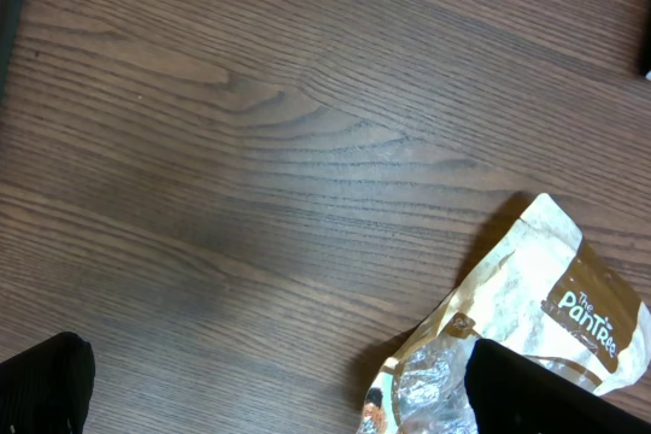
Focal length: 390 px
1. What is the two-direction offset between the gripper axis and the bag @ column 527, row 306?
16.8 cm to the right, 9.5 cm down.
